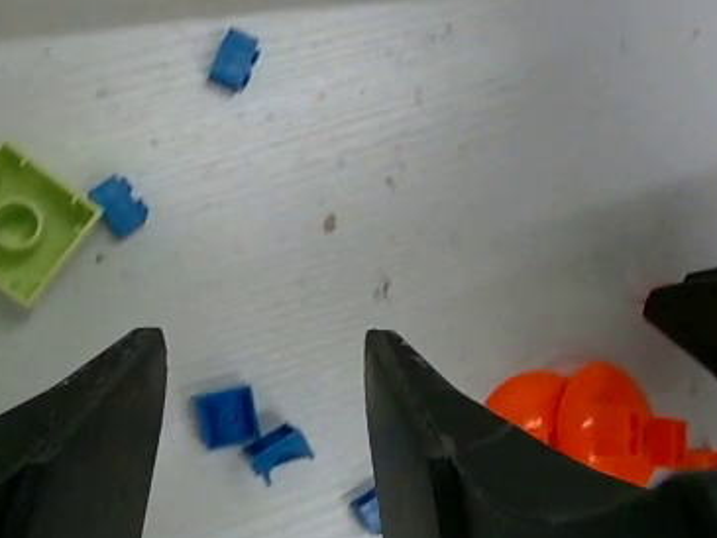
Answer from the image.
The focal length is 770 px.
> If the gripper drifted off the lime-green brick near (14, 226) and ended up over the small blue brick near (124, 211), which way did it drift, right or left? Answer in JSON.
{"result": "right"}
> If the small blue brick near (124, 211) got shoved toward the lime-green brick near (14, 226), would it move to the right from the camera's view? Answer in JSON.
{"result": "no"}
